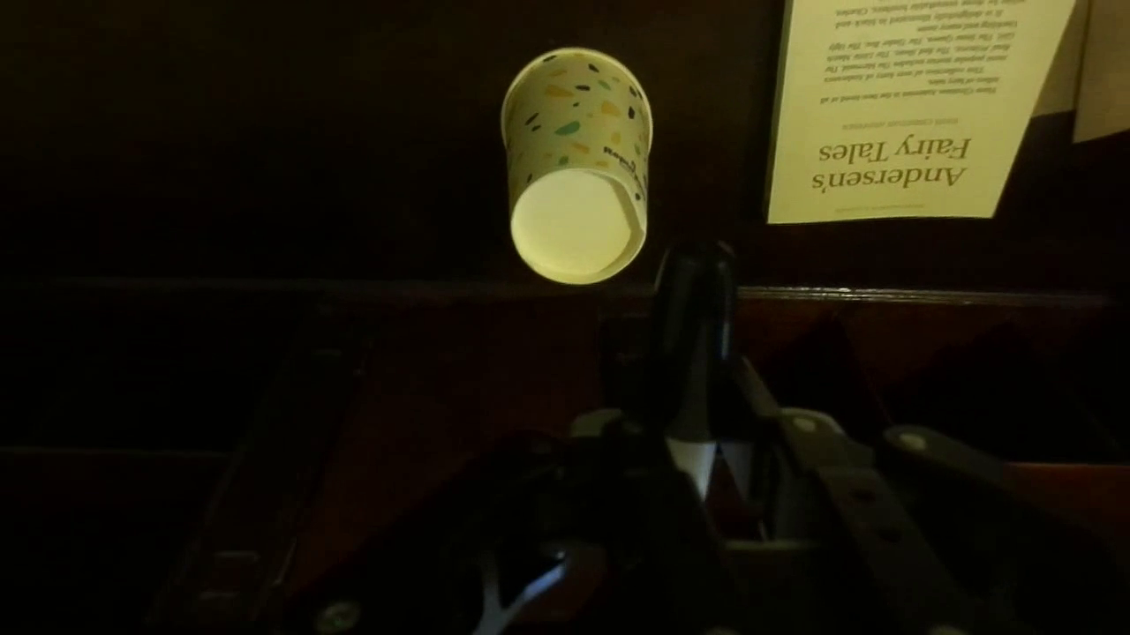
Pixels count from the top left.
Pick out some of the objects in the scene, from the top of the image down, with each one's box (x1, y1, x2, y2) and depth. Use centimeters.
- cream book: [768, 0, 1074, 223], 33.9 cm
- patterned paper cup: [501, 48, 652, 284], 29.3 cm

